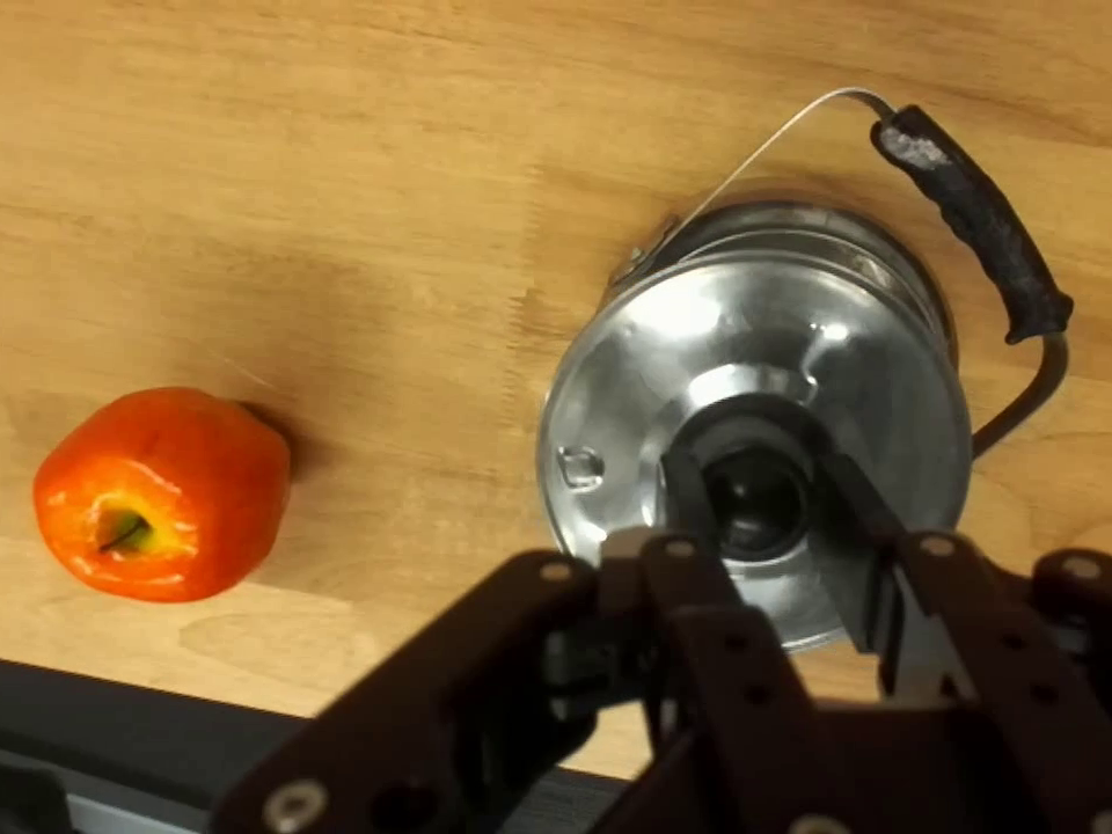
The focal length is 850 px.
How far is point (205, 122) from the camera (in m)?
0.31
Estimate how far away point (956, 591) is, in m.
0.12
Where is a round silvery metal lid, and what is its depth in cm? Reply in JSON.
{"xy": [745, 322], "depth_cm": 18.2}
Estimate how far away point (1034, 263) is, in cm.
23.2
